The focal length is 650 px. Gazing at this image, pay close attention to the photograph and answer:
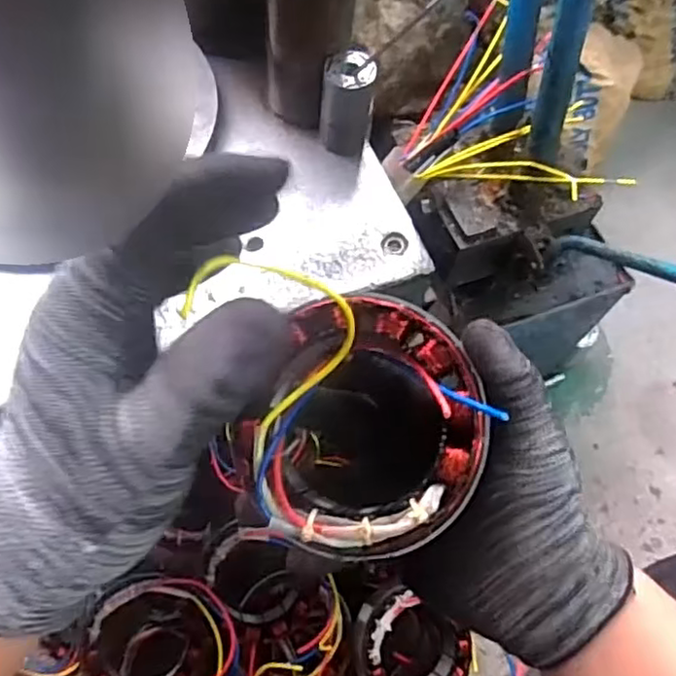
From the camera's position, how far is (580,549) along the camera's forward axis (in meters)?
0.292

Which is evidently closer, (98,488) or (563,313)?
(98,488)

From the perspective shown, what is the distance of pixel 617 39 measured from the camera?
1014 millimetres

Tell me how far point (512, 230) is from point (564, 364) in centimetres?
38.1

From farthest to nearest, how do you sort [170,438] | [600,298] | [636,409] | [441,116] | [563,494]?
[636,409] → [600,298] → [441,116] → [563,494] → [170,438]

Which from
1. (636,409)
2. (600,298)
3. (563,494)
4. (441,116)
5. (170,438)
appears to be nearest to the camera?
(170,438)

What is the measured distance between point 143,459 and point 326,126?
0.374 m

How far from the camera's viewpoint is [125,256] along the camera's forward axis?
197 mm

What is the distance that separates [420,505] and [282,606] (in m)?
0.413

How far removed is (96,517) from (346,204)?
1.153 feet

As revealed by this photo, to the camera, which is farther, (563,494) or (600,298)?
(600,298)

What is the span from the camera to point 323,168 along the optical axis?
518 mm

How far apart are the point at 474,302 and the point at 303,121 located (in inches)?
11.37

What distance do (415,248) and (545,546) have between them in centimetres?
25.0

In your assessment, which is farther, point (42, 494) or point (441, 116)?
point (441, 116)

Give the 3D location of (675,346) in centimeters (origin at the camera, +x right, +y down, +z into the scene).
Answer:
(49.9, 1.1, 98.5)

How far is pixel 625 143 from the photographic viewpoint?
1.132m

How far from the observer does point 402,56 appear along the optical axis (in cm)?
64.9

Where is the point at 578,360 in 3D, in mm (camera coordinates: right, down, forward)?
(340, 30, 938)

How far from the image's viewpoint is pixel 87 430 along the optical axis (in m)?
0.188

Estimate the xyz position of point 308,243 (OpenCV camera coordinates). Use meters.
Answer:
(-0.022, -0.071, 0.481)

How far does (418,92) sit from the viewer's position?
67.0 centimetres

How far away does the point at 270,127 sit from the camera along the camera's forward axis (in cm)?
52.5
